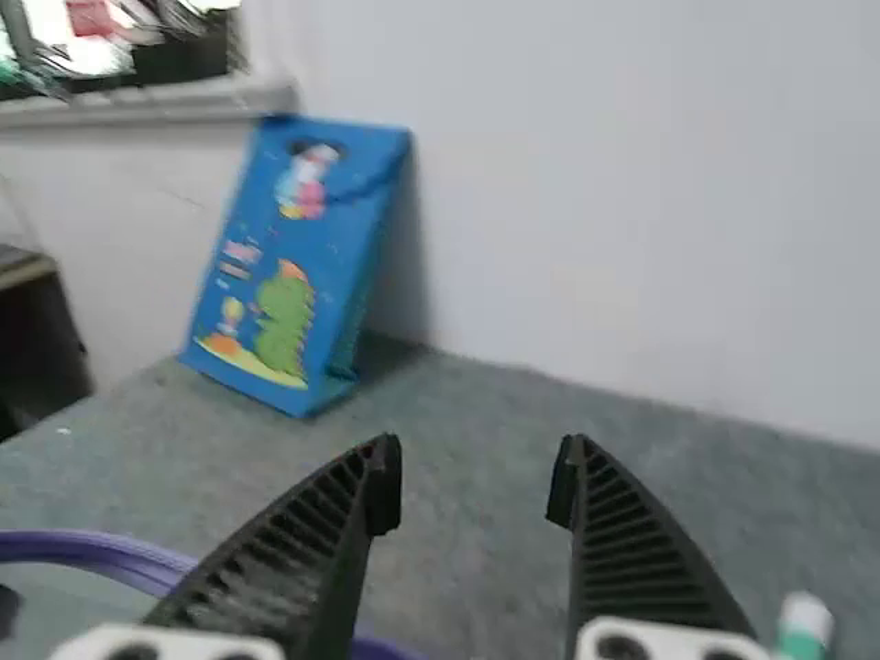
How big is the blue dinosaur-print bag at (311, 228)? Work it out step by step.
Actual size ≈ 26.2 cm
Edge pixels: (258, 400), (344, 122)
Size in the image = √((344 - 258)² + (400 - 122)²) = 291 px
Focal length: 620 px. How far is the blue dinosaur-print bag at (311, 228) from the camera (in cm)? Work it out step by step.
Distance = focal length · actual size / size in the image = 620 · 26.2 / 291 = 55.8 cm
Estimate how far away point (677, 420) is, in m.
0.47
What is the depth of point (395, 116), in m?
0.54
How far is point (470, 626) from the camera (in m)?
0.34
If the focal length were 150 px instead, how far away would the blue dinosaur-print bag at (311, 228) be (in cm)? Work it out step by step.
Distance = focal length · actual size / size in the image = 150 · 26.2 / 291 = 13.5 cm
